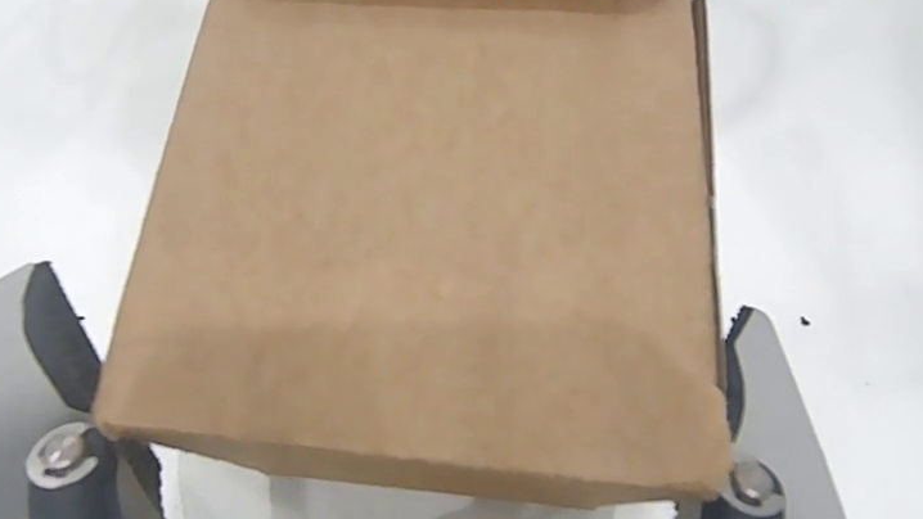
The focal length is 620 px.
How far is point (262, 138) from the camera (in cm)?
9.0
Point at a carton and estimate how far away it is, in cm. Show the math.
Location: (432, 215)
Edge pixels: (147, 210), (713, 219)
Span in the image = √((713 − 147)² + (219 − 210)²) = 566 px
Actual span ≈ 7.8 cm
Distance = focal length × actual span / span in the image = 620 × 7.8 / 566 = 8.5 cm
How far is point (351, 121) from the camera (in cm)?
9.0
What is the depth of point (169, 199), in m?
0.088
